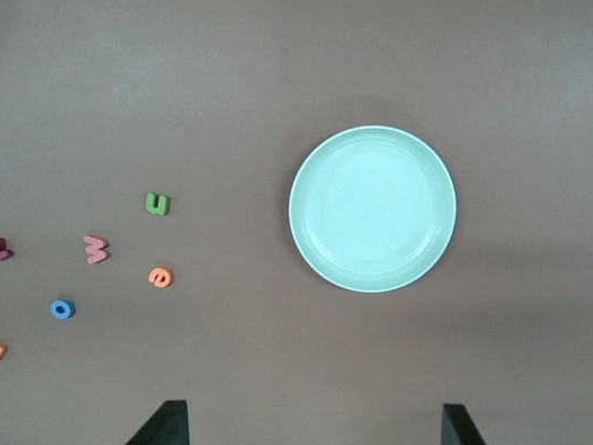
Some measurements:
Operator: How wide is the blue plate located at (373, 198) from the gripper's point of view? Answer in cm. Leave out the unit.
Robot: 19.6
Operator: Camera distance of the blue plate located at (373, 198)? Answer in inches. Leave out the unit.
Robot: 20.9
